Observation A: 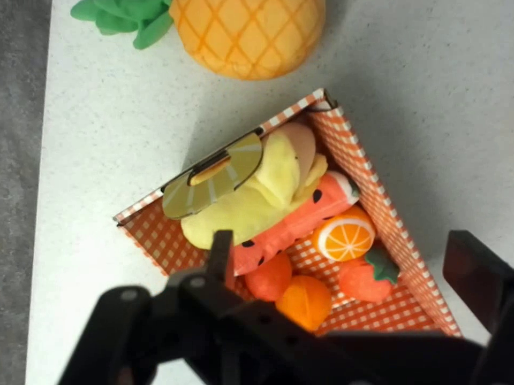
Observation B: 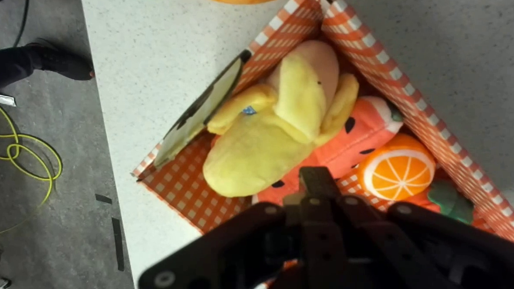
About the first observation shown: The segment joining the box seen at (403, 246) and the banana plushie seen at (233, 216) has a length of 5 in.
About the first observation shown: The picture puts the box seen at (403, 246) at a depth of 12 in.
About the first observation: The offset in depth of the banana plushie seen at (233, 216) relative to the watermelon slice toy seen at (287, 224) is -2 in.
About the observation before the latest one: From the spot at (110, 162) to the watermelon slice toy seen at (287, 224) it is 7 in.
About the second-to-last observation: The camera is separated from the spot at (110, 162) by 15 in.
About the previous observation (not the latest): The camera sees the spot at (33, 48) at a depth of 47 in.
